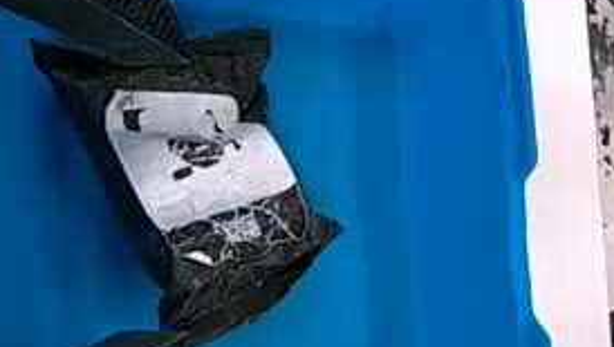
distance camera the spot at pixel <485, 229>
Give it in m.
0.243 m
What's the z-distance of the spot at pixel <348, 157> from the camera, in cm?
27.3 cm
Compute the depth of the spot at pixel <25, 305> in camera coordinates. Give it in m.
0.206 m
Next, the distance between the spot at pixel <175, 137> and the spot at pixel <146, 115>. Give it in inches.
0.6 in
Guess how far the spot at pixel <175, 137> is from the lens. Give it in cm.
20.4 cm
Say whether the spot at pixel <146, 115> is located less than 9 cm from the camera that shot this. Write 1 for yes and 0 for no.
0
